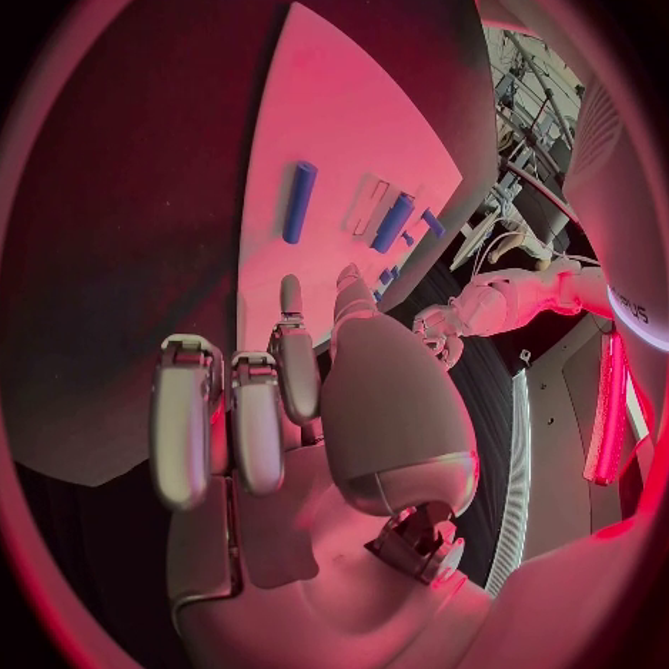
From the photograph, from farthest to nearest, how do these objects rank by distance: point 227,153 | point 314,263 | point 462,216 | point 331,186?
point 462,216 > point 314,263 > point 331,186 > point 227,153

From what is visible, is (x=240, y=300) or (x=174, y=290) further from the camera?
(x=240, y=300)

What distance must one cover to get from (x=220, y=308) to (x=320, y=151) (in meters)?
0.139

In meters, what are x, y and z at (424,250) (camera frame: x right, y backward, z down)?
(0.256, -0.490, -0.191)

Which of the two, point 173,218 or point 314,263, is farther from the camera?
point 314,263

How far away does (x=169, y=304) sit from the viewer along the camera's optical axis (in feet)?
0.382

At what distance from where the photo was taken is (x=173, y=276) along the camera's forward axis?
0.105m

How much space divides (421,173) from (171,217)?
26.4 centimetres

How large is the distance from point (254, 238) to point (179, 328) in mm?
97

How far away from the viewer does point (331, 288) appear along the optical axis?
28.3cm

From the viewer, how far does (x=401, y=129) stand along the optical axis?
0.427 ft

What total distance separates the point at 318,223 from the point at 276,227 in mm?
45

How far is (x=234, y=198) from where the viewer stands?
0.102m

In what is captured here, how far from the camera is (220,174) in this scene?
0.085 metres

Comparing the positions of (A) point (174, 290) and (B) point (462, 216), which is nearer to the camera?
(A) point (174, 290)

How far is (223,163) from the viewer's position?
81mm

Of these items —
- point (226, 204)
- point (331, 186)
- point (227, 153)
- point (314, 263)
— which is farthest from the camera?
point (314, 263)

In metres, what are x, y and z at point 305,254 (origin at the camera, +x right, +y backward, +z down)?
(-0.029, -0.187, -0.065)

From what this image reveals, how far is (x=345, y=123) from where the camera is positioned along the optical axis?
10.3 centimetres

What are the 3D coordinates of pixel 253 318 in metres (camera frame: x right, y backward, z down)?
(-0.092, -0.205, -0.014)

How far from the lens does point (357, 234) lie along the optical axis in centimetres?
19.6

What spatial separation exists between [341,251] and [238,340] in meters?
0.153

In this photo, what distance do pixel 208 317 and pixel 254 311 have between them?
51mm
